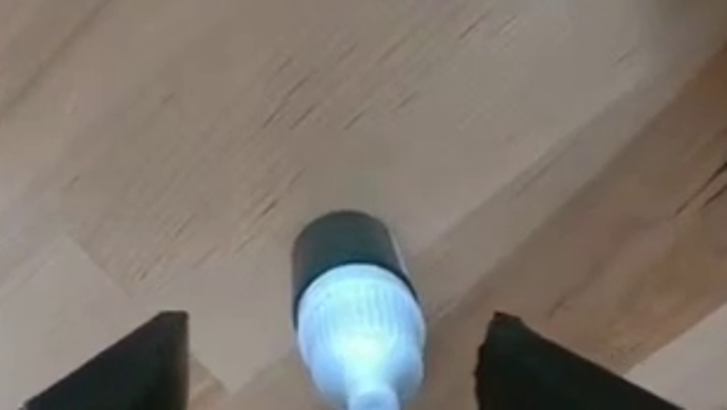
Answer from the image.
Tell which is farther away: the small white-capped food coloring bottle at column 354, row 316 or the point at column 548, row 117.
Answer: The point at column 548, row 117
Need depth of the point at column 237, row 335 from the camera. A rough figure will do.
Answer: 135 millimeters
What's the distance between the point at column 510, row 252 and the small white-capped food coloring bottle at column 354, row 316? A rough figure will do.
Answer: 46 millimeters
Please report the distance between the lens and the point at column 34, row 231. A rough figure will do.
Answer: 124 millimeters
What's the depth to the point at column 159, row 72? A rough figure will do.
Answer: 120 millimeters
Where along the depth axis is the point at column 510, row 252, counting from the camera? A rough figure will do.
Answer: 136 millimeters
Estimate the distance from the camera to the point at column 365, row 302. A rough figure will do.
Answer: 100 millimeters
what depth is the point at column 429, row 214 at
A rough figure will do.
Answer: 132 millimeters
